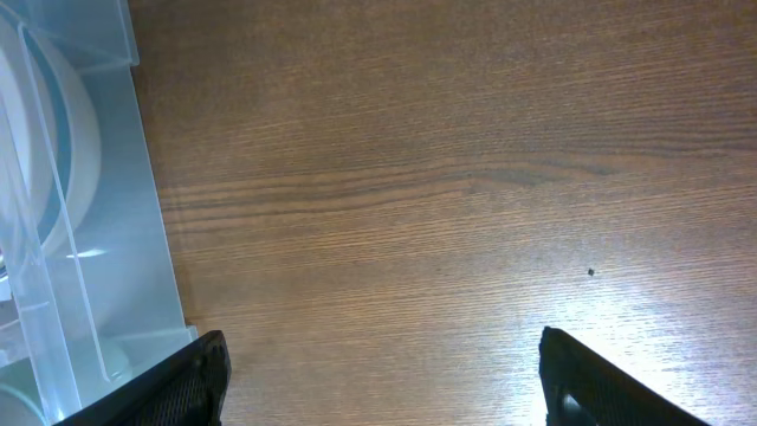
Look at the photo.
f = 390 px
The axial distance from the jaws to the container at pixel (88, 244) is 18.9 cm.
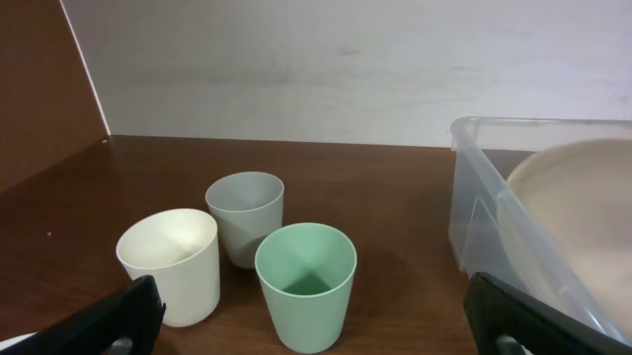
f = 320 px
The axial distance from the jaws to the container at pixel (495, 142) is 25.8 cm.
